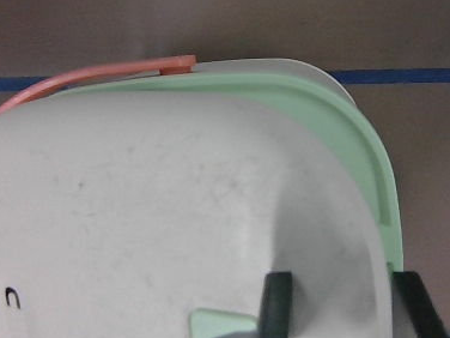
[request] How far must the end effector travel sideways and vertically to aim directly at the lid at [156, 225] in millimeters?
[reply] Go 62 mm to the left and 14 mm up.
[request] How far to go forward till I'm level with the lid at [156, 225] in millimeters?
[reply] Close to 33 mm.
